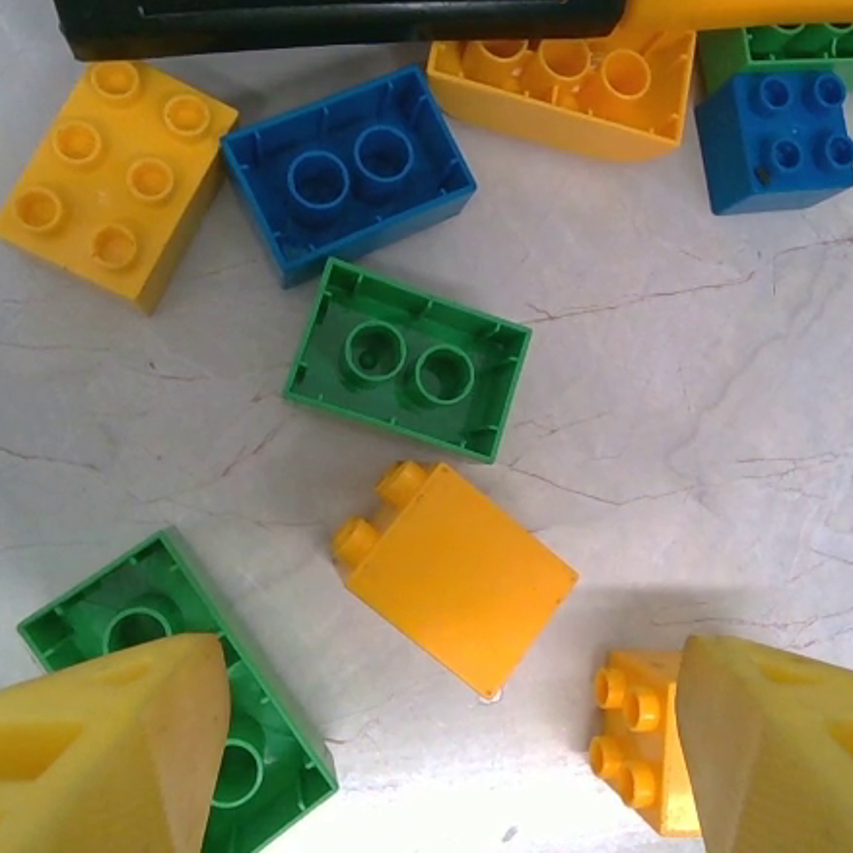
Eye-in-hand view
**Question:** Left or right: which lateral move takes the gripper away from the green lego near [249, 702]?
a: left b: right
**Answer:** b

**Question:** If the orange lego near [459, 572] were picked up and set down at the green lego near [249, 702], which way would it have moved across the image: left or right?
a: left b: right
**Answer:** a

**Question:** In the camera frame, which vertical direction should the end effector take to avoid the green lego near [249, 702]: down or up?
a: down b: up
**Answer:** b

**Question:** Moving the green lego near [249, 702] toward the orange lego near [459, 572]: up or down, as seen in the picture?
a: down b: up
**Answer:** b

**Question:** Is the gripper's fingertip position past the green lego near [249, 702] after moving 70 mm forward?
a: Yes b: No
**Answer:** a

